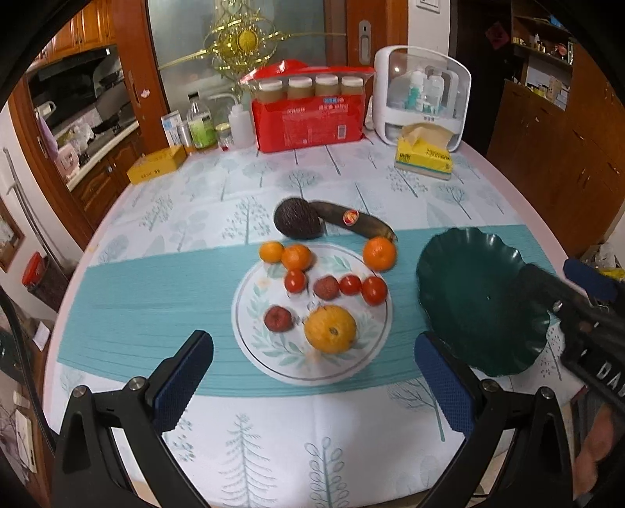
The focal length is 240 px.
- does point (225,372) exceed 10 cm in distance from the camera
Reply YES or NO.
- YES
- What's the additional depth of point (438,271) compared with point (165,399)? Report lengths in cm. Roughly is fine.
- Looks like 24 cm.
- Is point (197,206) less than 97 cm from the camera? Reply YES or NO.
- YES
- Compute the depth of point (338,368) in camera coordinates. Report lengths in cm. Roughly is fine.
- The depth is 25 cm.
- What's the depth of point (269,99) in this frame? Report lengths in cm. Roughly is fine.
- Looks like 44 cm.
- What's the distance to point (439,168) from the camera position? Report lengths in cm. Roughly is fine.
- The camera is 45 cm from point (439,168).
